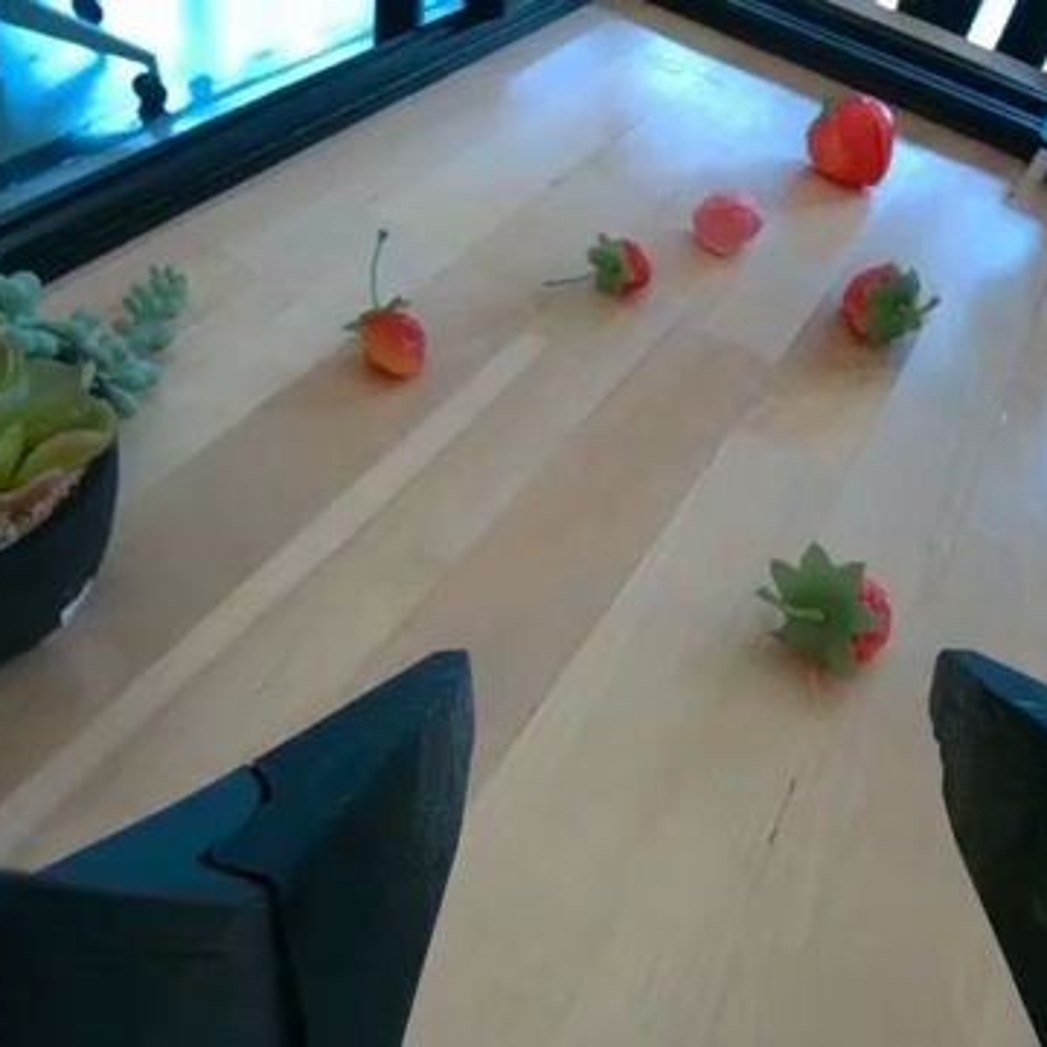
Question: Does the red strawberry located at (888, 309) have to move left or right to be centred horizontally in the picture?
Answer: left

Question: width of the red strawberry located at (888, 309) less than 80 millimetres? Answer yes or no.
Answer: yes

